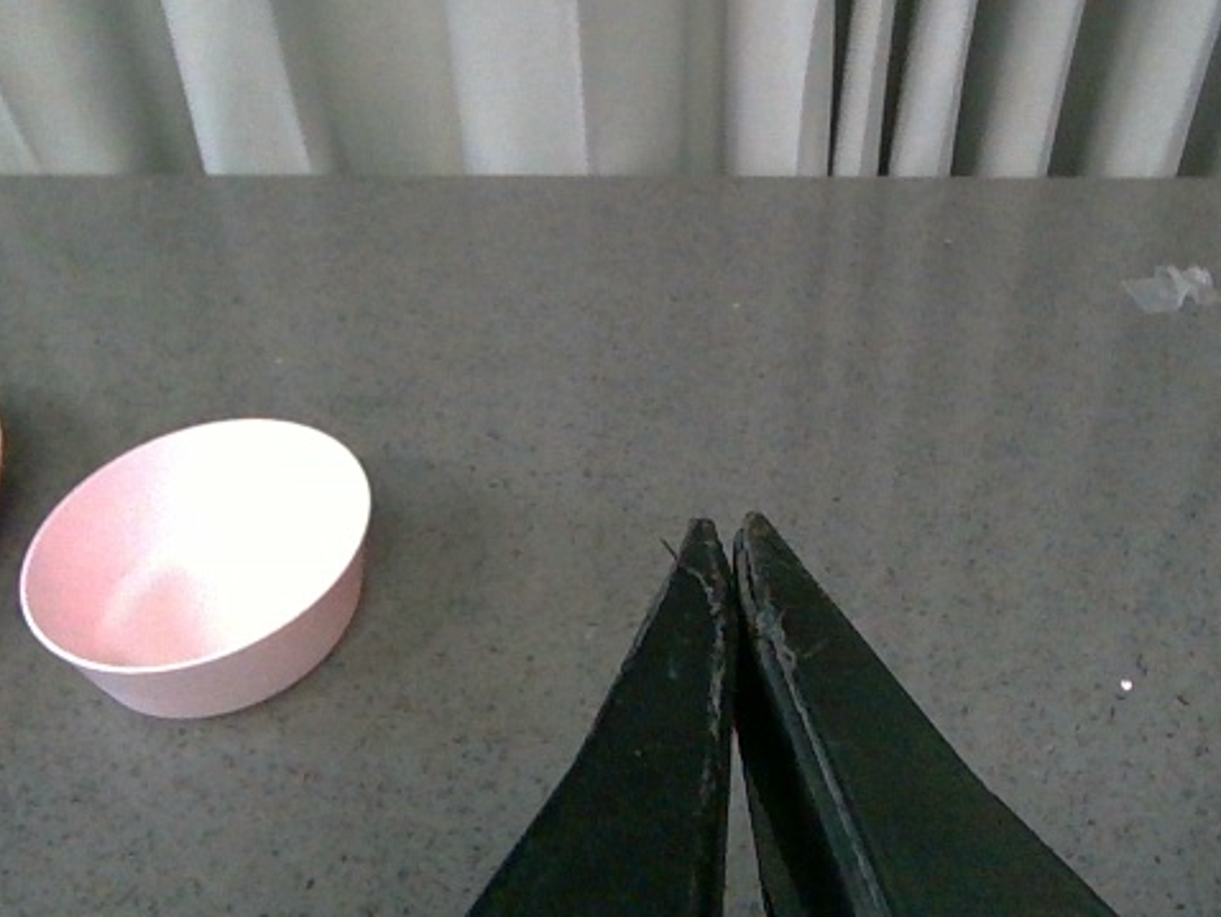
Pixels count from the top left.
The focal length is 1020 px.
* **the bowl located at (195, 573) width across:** 11.7 cm
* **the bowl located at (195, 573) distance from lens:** 39.6 cm
